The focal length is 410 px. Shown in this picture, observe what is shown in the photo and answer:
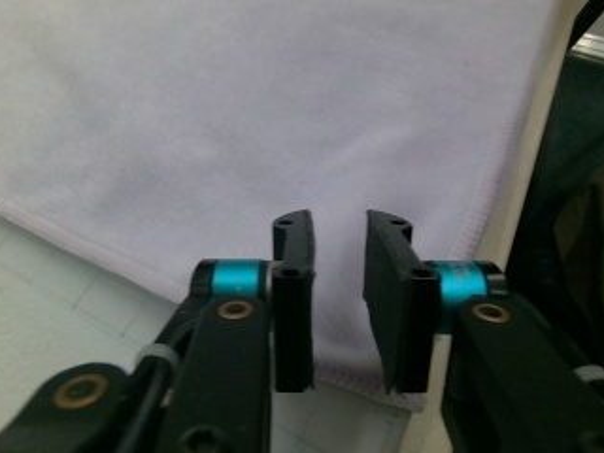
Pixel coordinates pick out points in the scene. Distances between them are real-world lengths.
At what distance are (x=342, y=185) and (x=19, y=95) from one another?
17.7 centimetres

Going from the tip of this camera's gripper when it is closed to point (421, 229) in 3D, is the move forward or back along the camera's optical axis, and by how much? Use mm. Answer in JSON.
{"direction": "forward", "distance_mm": 43}

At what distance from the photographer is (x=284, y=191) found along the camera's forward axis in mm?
172

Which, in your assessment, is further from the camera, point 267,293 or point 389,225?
point 389,225

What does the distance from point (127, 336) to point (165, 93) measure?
0.12 meters

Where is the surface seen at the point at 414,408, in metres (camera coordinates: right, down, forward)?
(0.035, 0.056, 0.126)

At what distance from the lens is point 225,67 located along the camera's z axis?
210mm

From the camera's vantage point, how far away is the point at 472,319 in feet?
0.23

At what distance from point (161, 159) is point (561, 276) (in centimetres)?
24.3

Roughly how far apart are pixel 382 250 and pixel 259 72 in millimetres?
146

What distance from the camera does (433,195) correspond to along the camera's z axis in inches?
6.55

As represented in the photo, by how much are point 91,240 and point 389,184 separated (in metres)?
0.12

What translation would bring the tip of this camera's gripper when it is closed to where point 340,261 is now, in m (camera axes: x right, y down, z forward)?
(0.005, 0.005, 0.034)

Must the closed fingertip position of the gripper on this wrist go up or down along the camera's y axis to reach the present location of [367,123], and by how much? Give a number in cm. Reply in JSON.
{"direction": "up", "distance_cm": 5.4}

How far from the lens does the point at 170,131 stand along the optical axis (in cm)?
19.2

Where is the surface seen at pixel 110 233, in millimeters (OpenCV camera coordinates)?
(-78, 3, 166)

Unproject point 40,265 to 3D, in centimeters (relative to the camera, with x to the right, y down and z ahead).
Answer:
(-10.4, 1.5, 16.0)

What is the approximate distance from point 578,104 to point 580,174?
61 millimetres

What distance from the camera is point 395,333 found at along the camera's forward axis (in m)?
0.08

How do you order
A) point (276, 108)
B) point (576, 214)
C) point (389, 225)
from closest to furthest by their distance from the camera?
1. point (389, 225)
2. point (276, 108)
3. point (576, 214)

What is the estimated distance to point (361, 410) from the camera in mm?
128

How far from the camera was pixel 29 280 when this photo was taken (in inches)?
6.19

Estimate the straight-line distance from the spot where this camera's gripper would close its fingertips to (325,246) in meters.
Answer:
0.04

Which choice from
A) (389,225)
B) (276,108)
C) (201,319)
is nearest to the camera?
(201,319)

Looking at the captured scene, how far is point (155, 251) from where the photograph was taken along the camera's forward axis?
0.16 meters

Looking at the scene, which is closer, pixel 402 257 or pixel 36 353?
pixel 402 257

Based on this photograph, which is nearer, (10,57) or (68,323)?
(68,323)
